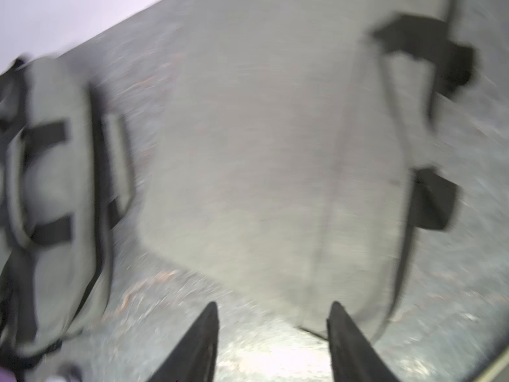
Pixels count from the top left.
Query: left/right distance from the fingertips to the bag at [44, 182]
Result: Left: 33.1 cm.
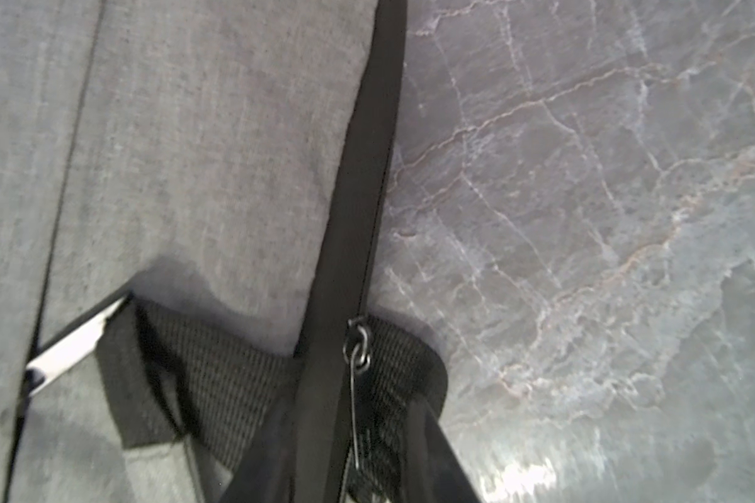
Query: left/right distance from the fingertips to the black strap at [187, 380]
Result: Left: 4.3 cm.
